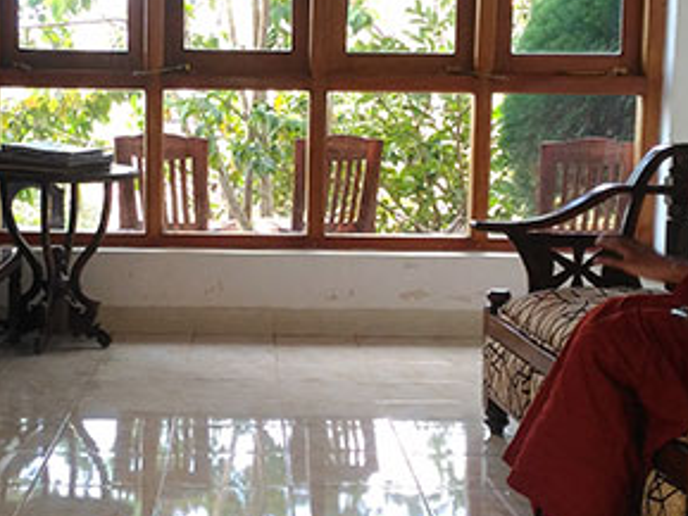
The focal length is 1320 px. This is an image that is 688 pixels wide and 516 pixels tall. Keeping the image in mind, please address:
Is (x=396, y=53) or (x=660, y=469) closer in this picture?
(x=660, y=469)

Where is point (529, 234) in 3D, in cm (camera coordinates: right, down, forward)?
(55, -7, 403)

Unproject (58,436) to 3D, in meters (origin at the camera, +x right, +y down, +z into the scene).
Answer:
(-0.84, 0.53, 3.83)

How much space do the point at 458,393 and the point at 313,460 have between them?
40.9 inches

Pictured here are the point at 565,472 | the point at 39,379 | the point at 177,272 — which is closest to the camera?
the point at 565,472

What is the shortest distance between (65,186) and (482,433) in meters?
2.36

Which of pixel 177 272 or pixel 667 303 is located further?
pixel 177 272

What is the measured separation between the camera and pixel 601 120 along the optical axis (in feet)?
19.1

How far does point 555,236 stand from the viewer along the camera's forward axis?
4037 mm

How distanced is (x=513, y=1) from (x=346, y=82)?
79cm

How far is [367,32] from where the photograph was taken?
5669 millimetres

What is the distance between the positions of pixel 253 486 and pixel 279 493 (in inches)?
3.5

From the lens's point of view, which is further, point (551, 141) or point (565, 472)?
point (551, 141)

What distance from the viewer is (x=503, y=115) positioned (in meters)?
5.78

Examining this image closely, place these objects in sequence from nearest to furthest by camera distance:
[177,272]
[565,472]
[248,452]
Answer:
[565,472] → [248,452] → [177,272]

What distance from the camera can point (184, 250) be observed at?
18.4 feet

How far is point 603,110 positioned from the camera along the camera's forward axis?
19.1ft

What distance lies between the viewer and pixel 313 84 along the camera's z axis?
222 inches

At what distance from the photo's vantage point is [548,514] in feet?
8.56

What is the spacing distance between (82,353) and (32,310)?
1.01 feet

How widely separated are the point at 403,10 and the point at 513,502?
287 cm

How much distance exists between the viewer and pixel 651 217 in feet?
19.5

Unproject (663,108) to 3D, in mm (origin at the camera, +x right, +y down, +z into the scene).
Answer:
(1349, -639, 5754)
